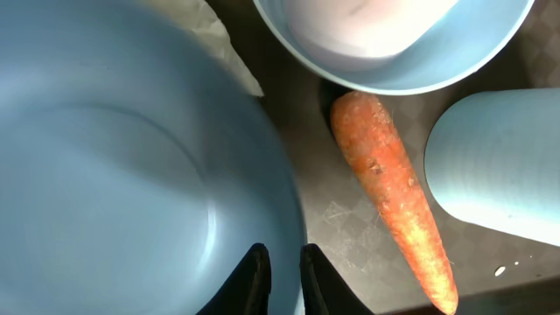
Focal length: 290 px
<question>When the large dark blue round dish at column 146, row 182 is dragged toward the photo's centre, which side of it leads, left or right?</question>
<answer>Right.</answer>
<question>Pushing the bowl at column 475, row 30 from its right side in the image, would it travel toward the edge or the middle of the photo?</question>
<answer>The middle.</answer>
